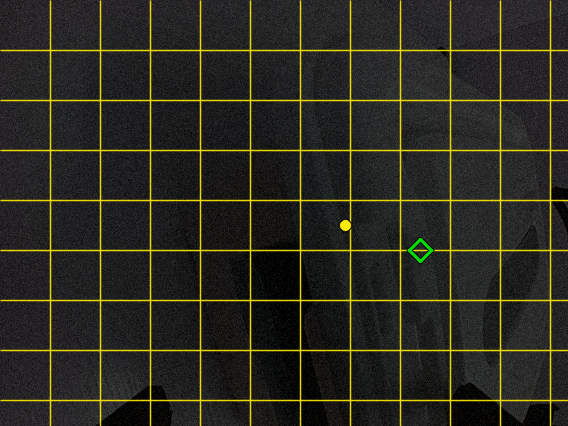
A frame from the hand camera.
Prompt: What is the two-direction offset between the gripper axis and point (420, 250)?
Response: right: 0.026 m, up: 0.051 m

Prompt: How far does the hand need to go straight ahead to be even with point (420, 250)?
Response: 0.007 m

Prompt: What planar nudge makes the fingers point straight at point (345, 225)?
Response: right: 0.007 m, up: 0.060 m

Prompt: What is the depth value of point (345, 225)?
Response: 0.069 m

